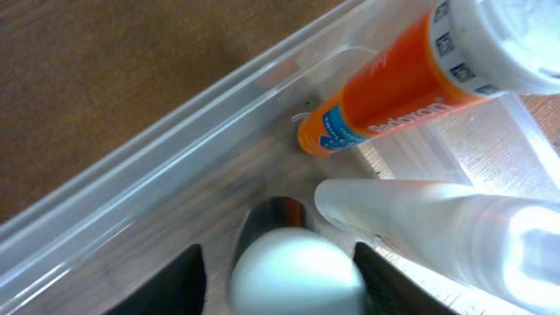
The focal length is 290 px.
Dragging both straight at the camera, does the white cap @ column 506, row 30 reach it before the white bottle @ column 483, row 237?
A) no
B) yes
B)
Suppose the picture were reflected as in a mirror. Where would the gripper sit relative to the white cap @ column 506, row 30, right or left?
A) right
B) left
A)
If the white bottle @ column 483, row 237 and the white cap @ column 506, row 30 swapped places, would the white bottle @ column 483, row 237 end up farther from the camera than it is now?
A) no
B) yes
A)
